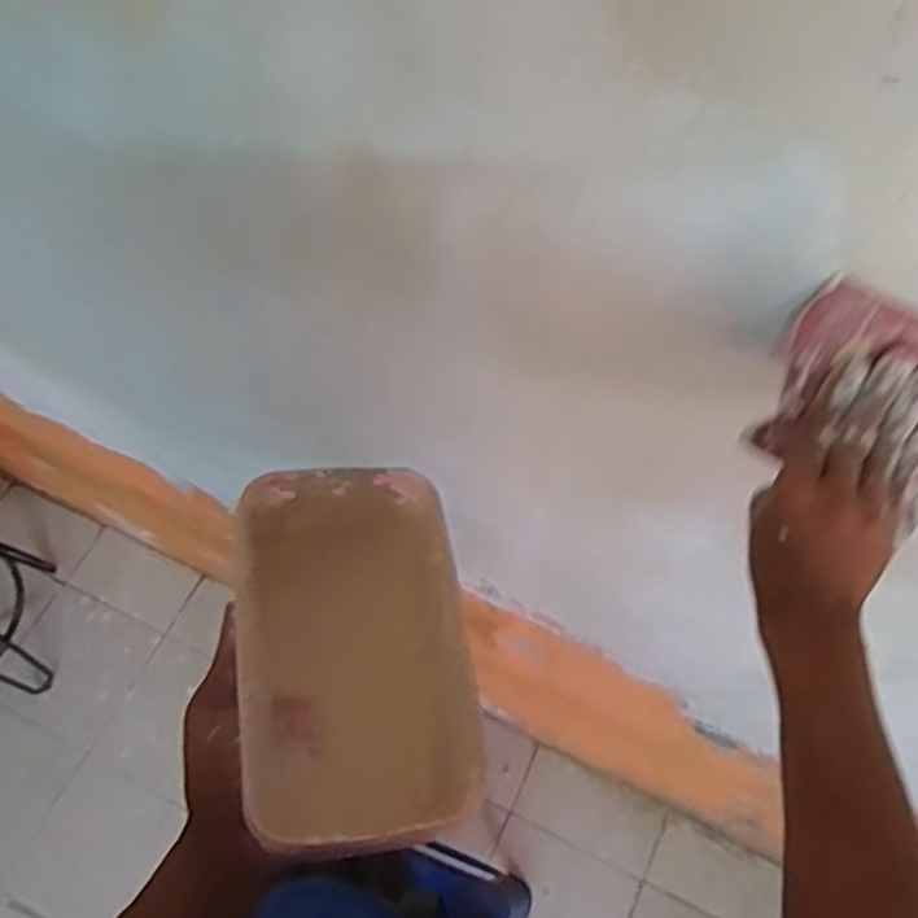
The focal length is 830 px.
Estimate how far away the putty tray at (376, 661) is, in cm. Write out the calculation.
Endpoints: (351, 469), (366, 853)
Real size ≈ 20.0 cm
Size in the image = √((366 − 351)² + (853 − 469)²) = 384 px
Distance = focal length × real size / size in the image = 830 × 20.0 / 384 = 43.2 cm
